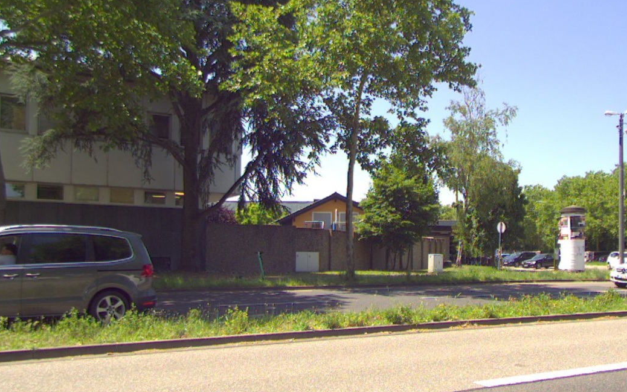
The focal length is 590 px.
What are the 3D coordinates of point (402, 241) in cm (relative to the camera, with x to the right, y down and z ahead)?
(526, 257, 3492)

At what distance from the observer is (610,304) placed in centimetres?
1307

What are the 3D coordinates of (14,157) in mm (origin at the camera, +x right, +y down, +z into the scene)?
(-12335, -1498, 24703)

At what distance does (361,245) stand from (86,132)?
18.7 m

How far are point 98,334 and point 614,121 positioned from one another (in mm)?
41399

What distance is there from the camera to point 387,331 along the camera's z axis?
30.5 feet

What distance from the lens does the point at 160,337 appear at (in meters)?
8.04

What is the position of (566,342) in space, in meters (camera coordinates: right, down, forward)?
(3.73, 2.08, 8.65)

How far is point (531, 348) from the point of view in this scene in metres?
7.94

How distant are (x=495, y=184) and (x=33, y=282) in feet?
120

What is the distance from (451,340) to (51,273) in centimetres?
652

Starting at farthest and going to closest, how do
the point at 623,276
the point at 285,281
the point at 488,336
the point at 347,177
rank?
the point at 623,276
the point at 347,177
the point at 285,281
the point at 488,336

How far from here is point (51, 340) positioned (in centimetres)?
766

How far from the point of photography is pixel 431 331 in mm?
9621

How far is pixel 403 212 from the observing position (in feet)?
116

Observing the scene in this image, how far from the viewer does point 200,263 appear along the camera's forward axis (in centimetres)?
2876

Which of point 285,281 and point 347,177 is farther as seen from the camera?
point 347,177

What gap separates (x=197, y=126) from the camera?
28714mm

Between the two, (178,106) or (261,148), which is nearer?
(261,148)

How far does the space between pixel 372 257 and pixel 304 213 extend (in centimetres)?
2854

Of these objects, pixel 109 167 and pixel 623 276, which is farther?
pixel 109 167

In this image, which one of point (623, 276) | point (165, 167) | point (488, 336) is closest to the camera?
point (488, 336)

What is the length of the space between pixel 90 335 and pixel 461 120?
38.5m
